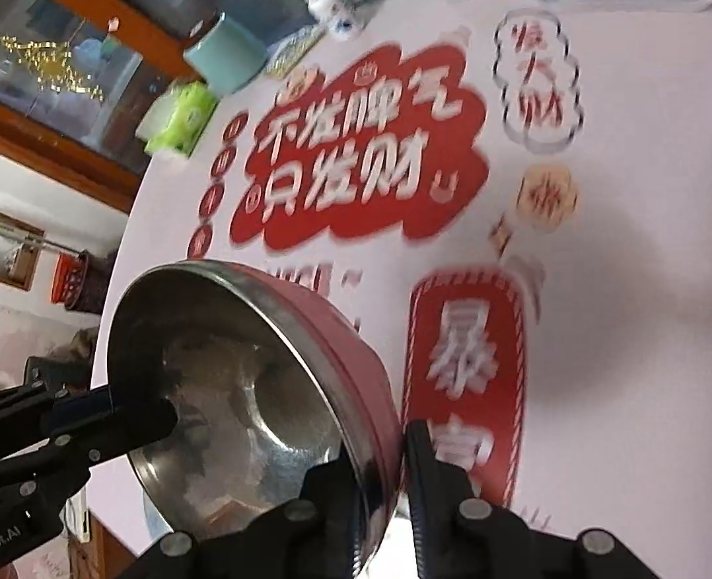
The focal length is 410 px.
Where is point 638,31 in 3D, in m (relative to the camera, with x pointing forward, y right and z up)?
(0.287, 0.292, 0.289)

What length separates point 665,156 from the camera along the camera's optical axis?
249 millimetres

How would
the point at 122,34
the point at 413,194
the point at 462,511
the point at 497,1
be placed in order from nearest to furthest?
the point at 462,511
the point at 413,194
the point at 497,1
the point at 122,34

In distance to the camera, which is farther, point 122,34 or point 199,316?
point 122,34

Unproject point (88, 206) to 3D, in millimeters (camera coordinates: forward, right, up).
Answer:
(1454, -1164, 384)

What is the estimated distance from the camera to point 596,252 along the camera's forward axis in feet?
0.866

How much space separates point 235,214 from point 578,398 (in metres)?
0.447

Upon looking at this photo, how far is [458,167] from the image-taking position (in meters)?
0.352

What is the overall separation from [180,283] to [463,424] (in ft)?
0.745

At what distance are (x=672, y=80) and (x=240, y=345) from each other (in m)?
0.424

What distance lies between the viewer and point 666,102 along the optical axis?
257 mm

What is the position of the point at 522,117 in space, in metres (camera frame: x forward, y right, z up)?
(0.332, 0.152, 0.164)

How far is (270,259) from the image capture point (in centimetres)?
44.4

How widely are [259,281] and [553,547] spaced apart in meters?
0.094

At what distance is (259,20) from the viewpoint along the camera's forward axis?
624 millimetres

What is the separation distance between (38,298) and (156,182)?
3.993ft

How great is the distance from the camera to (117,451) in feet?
0.420

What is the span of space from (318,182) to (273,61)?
336 mm

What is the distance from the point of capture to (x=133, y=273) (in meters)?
0.635

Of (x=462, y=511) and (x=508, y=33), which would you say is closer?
(x=462, y=511)

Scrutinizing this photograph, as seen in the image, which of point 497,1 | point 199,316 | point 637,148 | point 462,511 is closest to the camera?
point 462,511

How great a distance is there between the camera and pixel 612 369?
234 millimetres

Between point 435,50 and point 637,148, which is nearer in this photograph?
point 637,148
